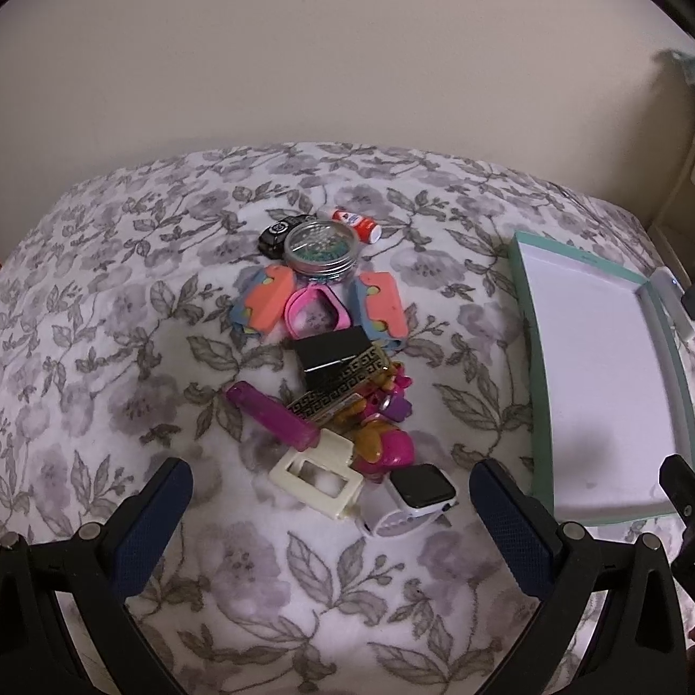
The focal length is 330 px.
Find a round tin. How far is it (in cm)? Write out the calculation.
Pixel: (319, 249)
Endpoints: (284, 249), (359, 252)
Apparent size = sqrt((359 - 284)**2 + (252 - 249)**2) = 75 px
Real size ~ 6.7 cm
Distance = focal length * real size / apparent size = 330 * 6.7 / 75 = 29.5 cm
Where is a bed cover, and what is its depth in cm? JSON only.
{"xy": [97, 355], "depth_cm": 27.4}
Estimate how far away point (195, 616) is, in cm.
16.7
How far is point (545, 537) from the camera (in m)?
0.062
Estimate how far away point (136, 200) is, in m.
0.419
